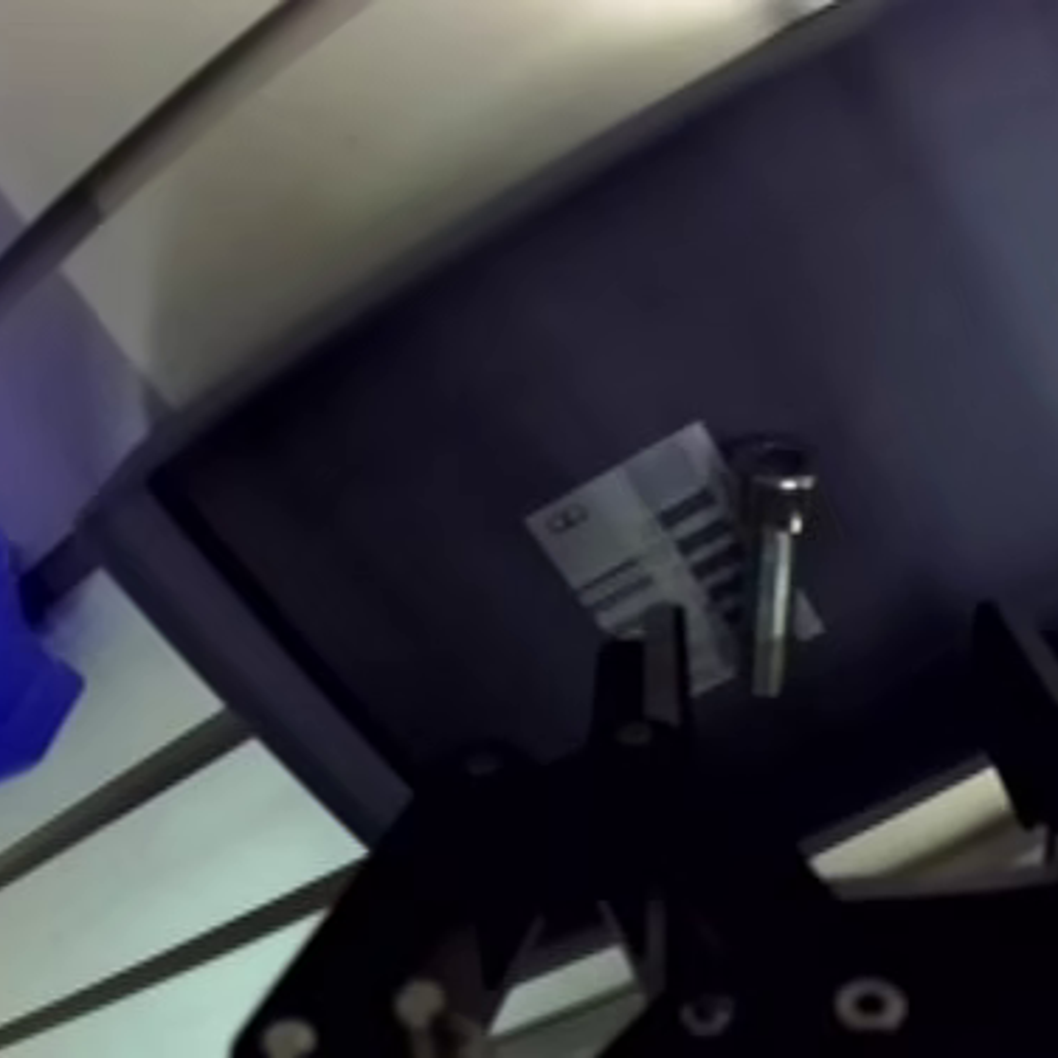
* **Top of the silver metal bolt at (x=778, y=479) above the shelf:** 19 mm
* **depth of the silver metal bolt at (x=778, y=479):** 177 mm
